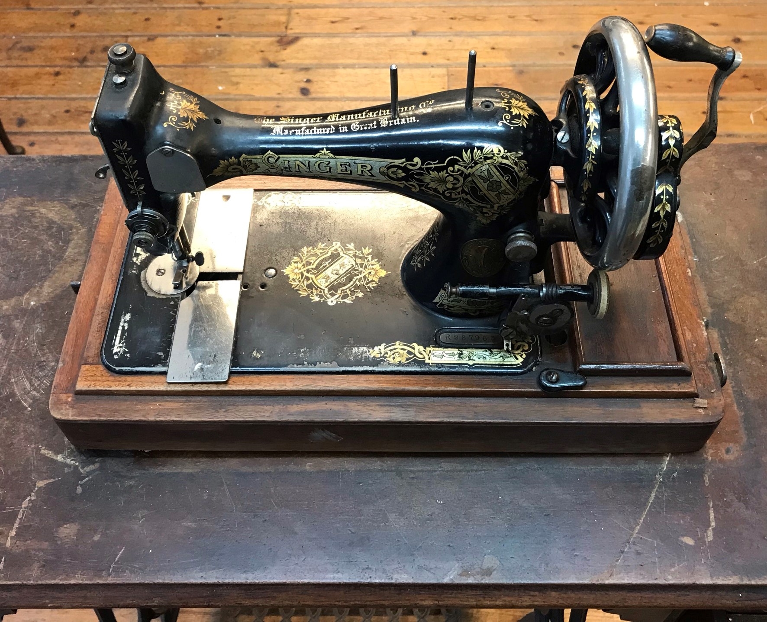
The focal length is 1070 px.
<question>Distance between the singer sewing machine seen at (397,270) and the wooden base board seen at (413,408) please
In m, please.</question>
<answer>About 0.11 meters apart.</answer>
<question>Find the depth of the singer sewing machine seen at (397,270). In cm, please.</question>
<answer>82 centimeters or so.</answer>
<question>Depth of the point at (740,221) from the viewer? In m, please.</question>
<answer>It's about 0.93 meters away.</answer>
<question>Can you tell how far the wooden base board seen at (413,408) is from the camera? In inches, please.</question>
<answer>I'd estimate 31 inches.</answer>
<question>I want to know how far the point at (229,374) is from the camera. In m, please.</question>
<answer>Approximately 0.77 meters.</answer>
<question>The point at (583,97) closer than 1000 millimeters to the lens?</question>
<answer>yes</answer>
